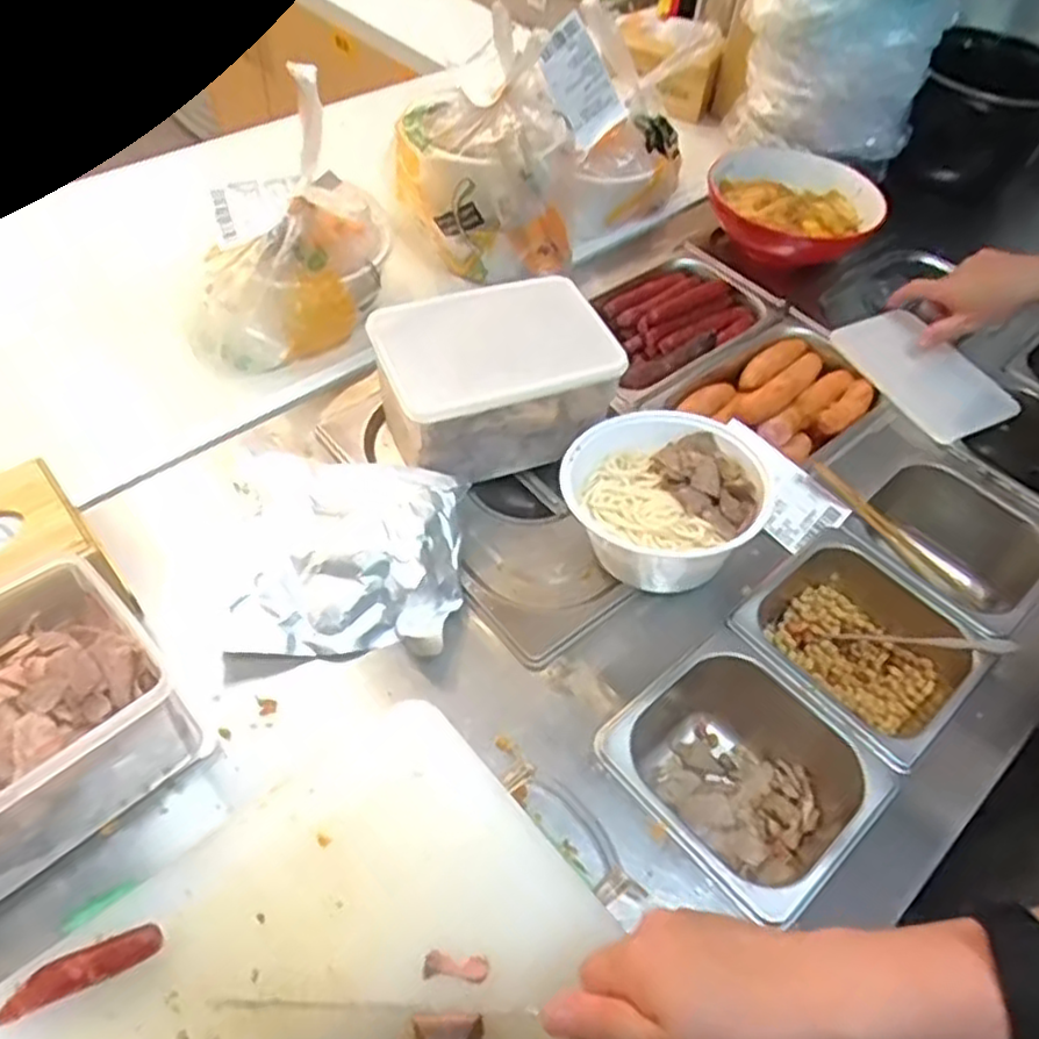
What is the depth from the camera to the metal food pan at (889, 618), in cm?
67.6
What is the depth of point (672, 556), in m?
0.636
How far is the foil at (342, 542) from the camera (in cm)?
64.1
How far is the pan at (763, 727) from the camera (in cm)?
62.1
